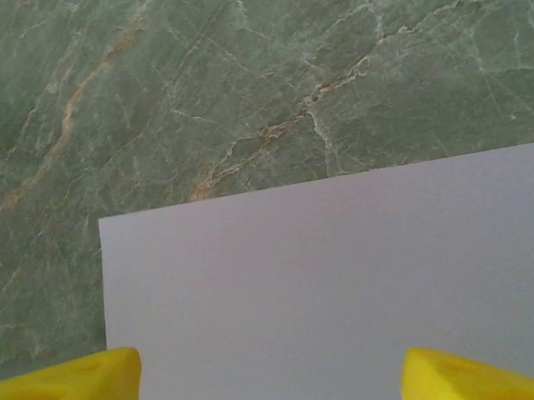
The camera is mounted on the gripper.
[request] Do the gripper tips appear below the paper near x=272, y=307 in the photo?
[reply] yes
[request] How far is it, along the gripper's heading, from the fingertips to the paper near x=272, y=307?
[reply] approximately 4.8 cm
